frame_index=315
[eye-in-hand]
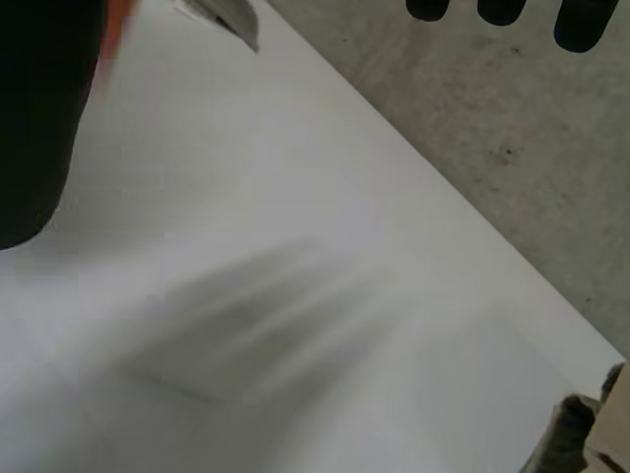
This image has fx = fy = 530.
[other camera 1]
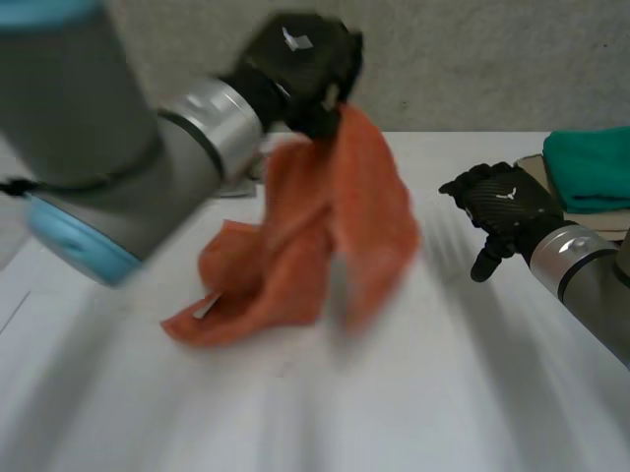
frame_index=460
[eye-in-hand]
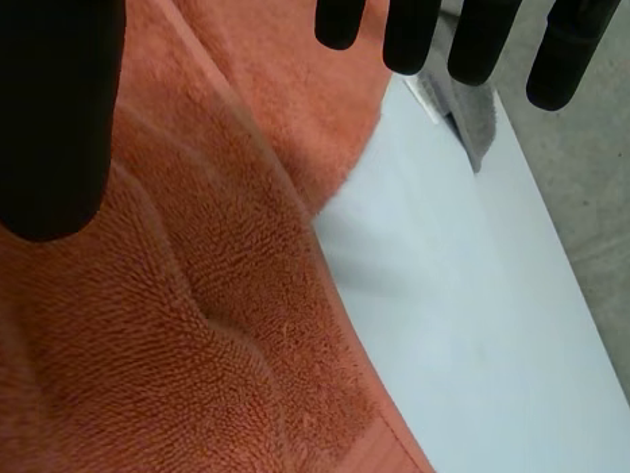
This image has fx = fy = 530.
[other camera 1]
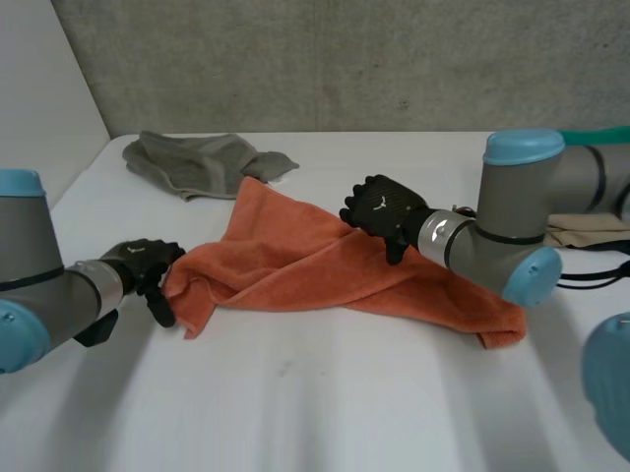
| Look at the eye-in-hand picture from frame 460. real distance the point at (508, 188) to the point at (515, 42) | 26cm. |
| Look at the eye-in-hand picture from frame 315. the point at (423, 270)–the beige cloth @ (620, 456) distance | 21cm. |
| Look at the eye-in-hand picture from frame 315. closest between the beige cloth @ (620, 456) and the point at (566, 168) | The beige cloth @ (620, 456). |
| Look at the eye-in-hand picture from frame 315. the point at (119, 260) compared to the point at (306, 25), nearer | The point at (119, 260). |
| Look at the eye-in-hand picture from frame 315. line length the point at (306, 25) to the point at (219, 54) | 27cm. |
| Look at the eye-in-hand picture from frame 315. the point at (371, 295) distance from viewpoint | 37cm. |
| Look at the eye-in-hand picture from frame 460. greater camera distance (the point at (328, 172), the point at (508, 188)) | The point at (508, 188). |
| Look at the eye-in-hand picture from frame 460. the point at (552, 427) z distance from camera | 33cm. |
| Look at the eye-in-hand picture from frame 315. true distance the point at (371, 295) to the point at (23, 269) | 22cm. |
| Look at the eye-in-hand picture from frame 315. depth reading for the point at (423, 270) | 45cm. |
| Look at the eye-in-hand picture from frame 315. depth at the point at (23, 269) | 23cm. |
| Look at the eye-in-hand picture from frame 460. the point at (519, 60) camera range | 63cm. |
